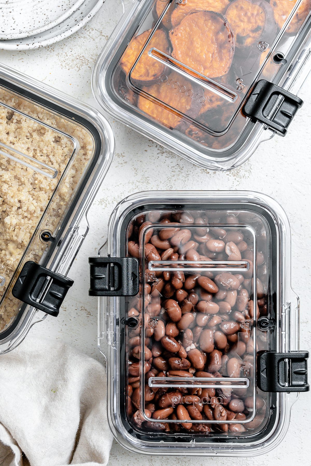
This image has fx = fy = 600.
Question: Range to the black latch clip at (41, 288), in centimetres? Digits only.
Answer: 41.9

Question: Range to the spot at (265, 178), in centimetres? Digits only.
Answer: 48.7

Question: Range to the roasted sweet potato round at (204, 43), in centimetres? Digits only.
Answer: 43.4

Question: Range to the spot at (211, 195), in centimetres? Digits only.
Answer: 43.7

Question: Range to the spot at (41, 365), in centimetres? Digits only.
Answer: 47.9

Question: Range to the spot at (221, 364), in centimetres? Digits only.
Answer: 43.2

